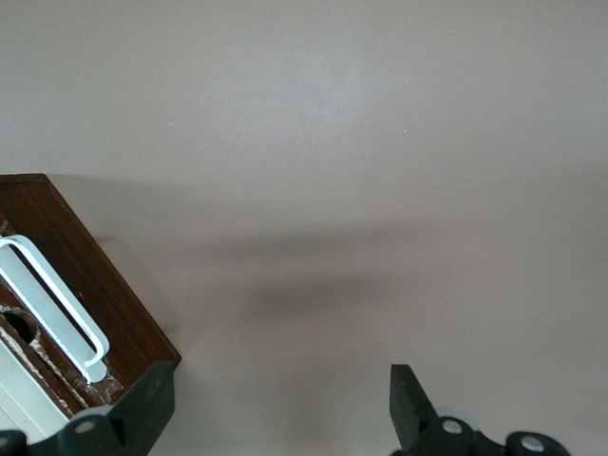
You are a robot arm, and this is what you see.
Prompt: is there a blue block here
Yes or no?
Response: No

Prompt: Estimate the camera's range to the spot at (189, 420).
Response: About 652 millimetres from the camera.

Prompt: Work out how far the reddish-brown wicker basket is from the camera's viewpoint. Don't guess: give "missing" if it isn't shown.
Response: missing

